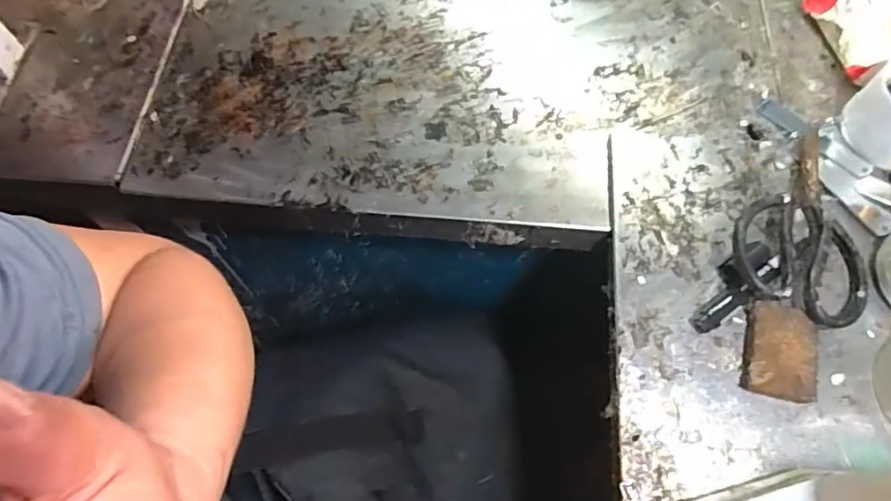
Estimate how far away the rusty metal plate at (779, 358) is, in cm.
41.6
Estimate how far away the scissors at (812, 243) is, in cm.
44.5
